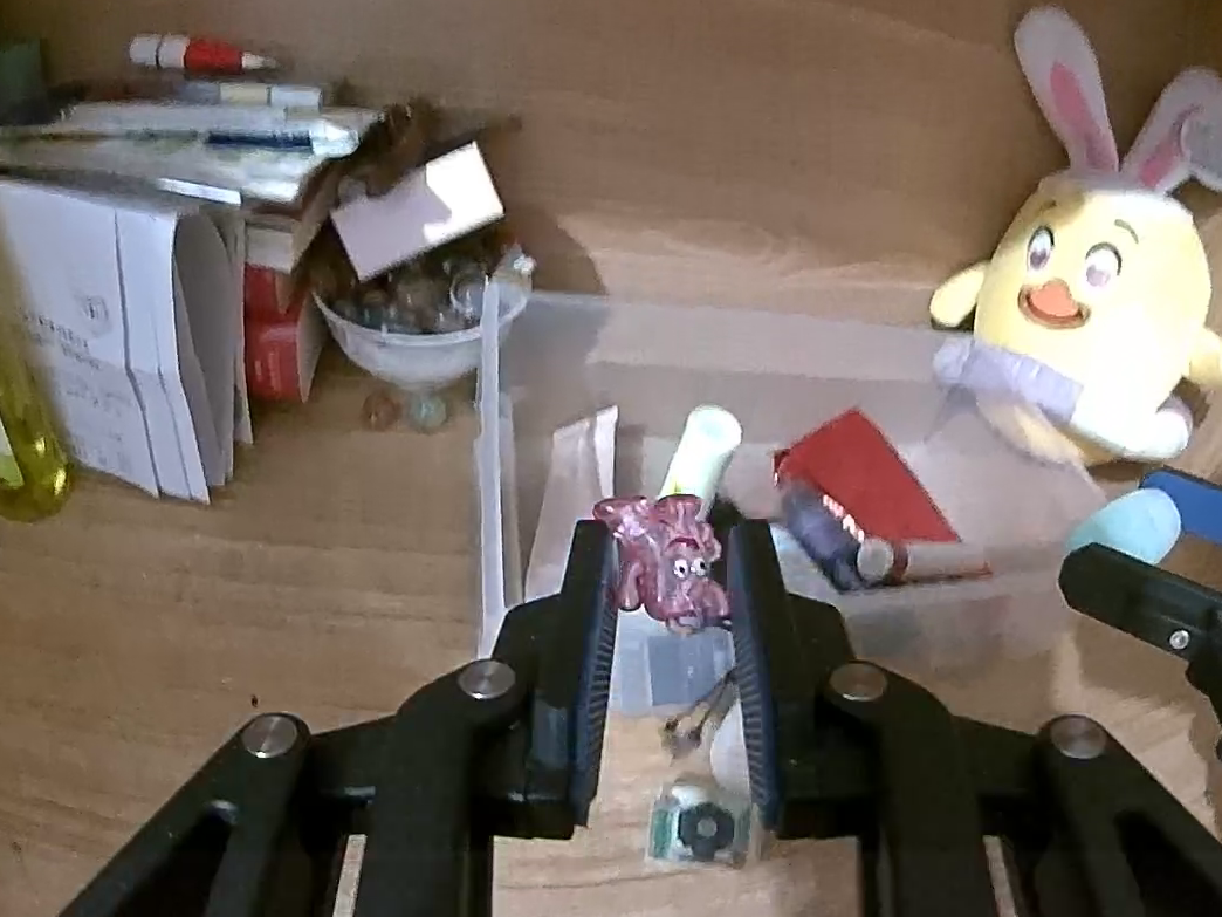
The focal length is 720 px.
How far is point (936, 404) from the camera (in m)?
0.388
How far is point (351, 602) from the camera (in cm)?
24.1
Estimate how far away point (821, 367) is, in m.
0.352
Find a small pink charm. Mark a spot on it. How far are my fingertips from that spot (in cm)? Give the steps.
Where the fingertips would meet: pixel (675, 551), depth ≈ 13.1 cm
Small pink charm: pixel (666, 543), depth ≈ 12.7 cm
Ahead = object depth − fingertip depth = 12.7 − 13.1 = -0.4 cm
Right of the fingertips ≈ -0.2 cm
Down from the fingertips ≈ -0.2 cm
Distance = √(ahead² + right² + down²) = √((-0.4)² + (-0.2)² + (-0.2)²) = 0.5 cm
